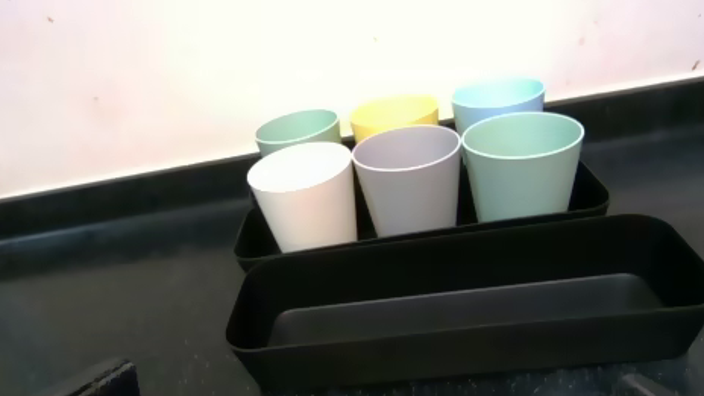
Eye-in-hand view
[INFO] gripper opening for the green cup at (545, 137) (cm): 7.0
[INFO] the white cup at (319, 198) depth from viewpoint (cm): 33.3
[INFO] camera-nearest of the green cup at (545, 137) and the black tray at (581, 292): black tray
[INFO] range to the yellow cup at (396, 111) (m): 0.436
